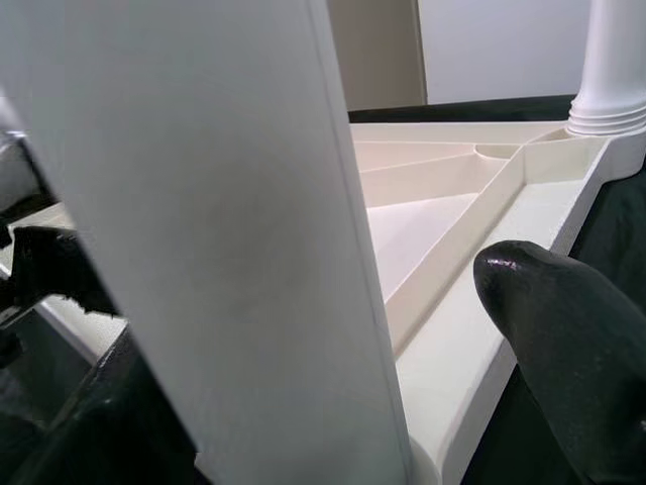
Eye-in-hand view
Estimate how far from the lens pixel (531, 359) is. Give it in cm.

7.5 cm

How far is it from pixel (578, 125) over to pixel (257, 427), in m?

0.435 m

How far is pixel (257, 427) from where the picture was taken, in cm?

6.2 cm

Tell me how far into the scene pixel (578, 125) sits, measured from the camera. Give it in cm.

38.8 cm

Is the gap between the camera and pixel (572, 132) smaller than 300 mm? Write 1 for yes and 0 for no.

0

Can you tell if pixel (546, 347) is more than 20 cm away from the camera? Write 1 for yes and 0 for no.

0

